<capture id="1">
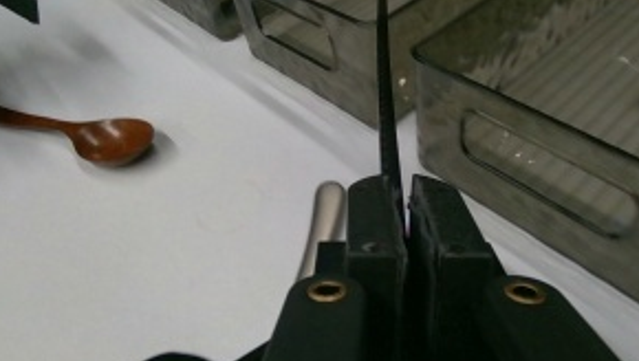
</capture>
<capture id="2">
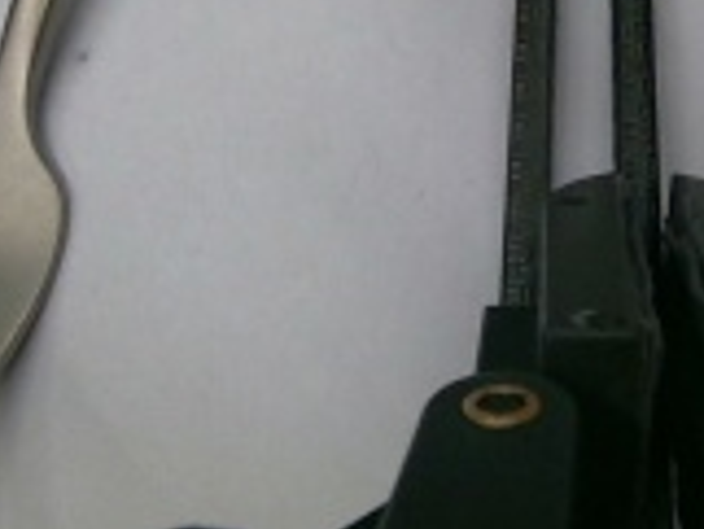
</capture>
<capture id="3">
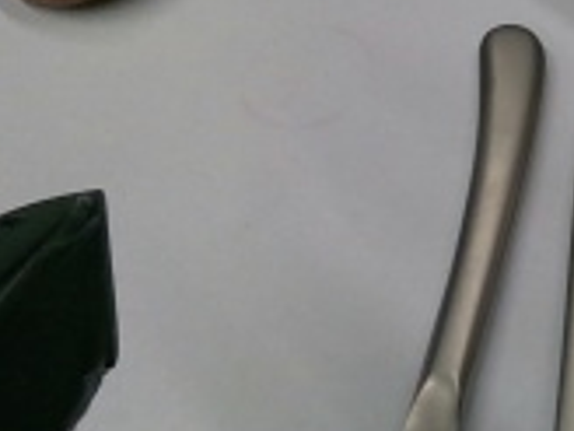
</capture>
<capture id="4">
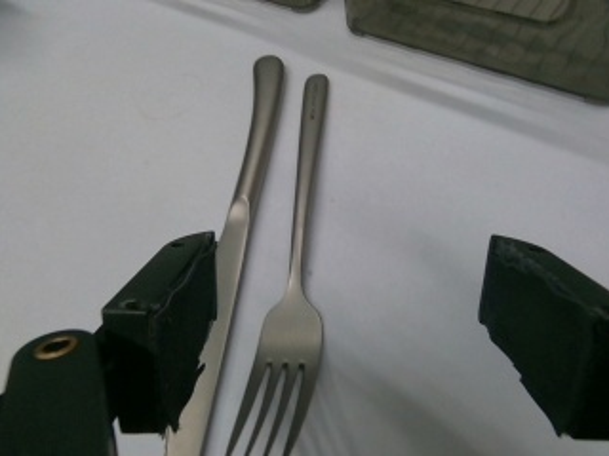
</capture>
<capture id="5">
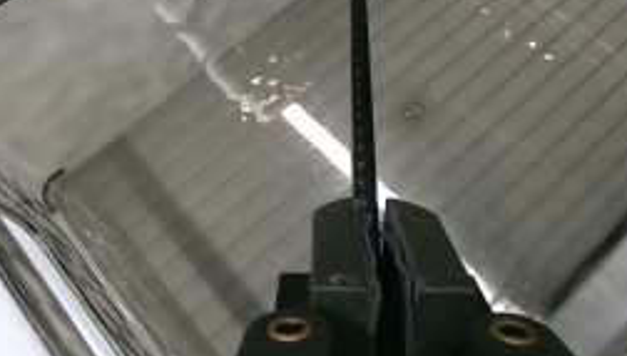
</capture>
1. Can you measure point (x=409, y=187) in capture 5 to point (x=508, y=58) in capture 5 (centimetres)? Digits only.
7
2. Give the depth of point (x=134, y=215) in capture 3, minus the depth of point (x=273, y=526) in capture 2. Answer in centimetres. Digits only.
10
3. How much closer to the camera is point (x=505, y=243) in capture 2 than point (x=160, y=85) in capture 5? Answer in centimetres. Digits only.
11
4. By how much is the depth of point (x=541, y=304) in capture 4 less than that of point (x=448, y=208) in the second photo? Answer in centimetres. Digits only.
3
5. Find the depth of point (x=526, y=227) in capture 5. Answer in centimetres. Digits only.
19
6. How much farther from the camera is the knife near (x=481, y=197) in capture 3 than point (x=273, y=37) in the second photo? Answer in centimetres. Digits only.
6
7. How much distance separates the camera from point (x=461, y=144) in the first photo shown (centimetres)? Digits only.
23
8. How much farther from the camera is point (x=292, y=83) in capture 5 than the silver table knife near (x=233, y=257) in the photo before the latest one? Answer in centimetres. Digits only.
5
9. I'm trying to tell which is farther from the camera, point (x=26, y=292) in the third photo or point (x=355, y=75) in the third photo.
point (x=355, y=75) in the third photo
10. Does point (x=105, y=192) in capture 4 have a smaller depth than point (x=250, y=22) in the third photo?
Yes.
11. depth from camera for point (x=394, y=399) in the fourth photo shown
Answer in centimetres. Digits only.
13
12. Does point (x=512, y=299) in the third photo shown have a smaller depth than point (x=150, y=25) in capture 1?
Yes.
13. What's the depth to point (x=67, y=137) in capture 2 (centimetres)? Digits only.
12
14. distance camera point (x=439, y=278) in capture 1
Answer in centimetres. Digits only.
7
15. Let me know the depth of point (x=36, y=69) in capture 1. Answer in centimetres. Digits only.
43
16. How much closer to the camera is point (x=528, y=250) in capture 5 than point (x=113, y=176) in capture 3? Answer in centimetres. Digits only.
3
